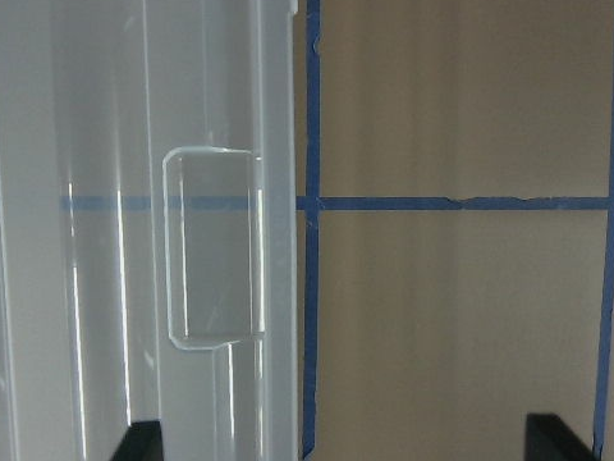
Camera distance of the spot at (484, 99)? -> 44.6 cm.
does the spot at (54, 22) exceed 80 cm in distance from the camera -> No.
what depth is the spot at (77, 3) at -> 40.2 cm.
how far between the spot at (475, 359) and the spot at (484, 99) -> 20.2 cm.
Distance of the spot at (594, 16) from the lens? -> 44.6 cm.
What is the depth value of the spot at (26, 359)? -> 43.3 cm.
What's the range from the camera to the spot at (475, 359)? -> 47.6 cm.
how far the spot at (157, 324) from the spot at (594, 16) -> 40.0 cm.
